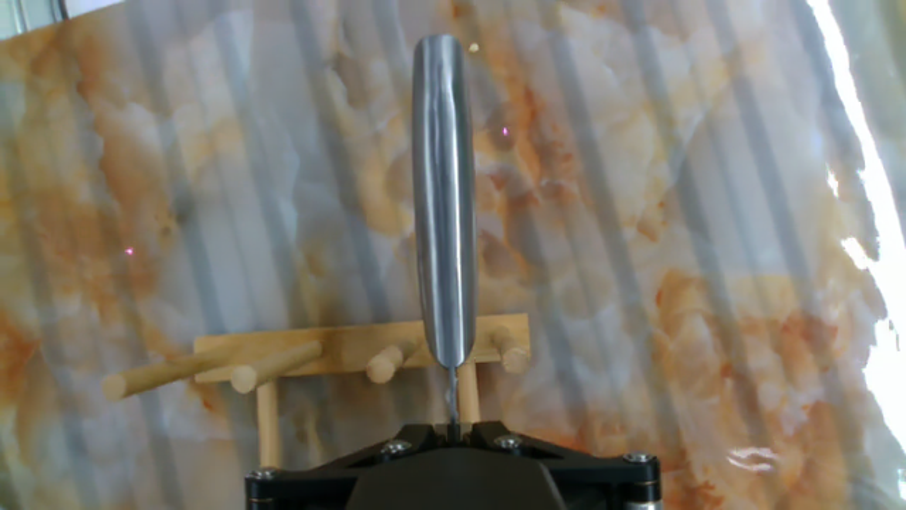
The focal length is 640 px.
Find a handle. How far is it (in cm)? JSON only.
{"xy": [442, 125], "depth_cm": 15.4}
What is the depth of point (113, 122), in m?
0.324
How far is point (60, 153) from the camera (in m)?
0.324
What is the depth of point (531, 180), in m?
0.317
